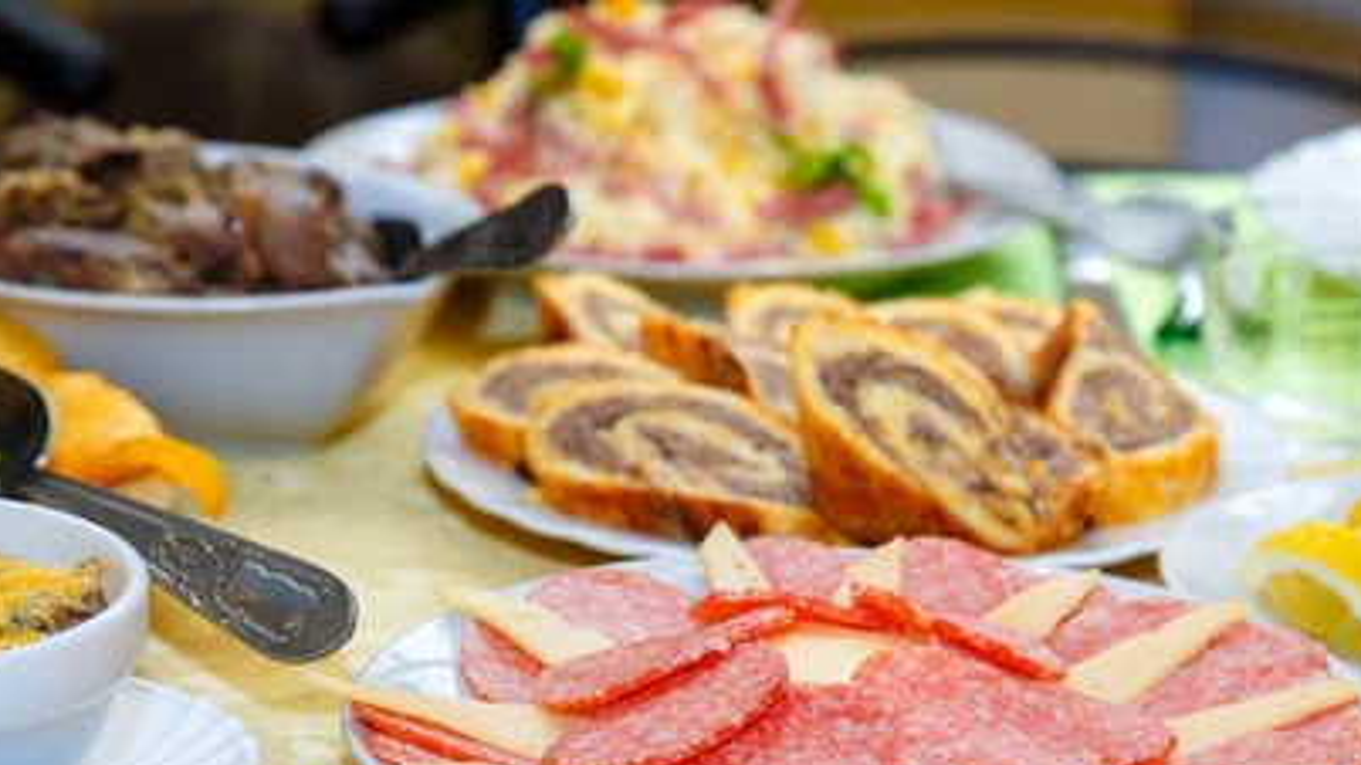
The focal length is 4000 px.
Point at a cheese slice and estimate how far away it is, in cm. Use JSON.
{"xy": [462, 715], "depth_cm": 90.3}
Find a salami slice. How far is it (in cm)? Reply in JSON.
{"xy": [651, 661], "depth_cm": 89.8}
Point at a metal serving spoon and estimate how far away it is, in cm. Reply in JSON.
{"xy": [160, 536], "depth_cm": 100.6}
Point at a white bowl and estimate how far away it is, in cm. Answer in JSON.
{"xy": [214, 340], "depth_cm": 115.7}
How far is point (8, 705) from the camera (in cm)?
84.9
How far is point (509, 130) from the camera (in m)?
1.474
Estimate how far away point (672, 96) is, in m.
1.457
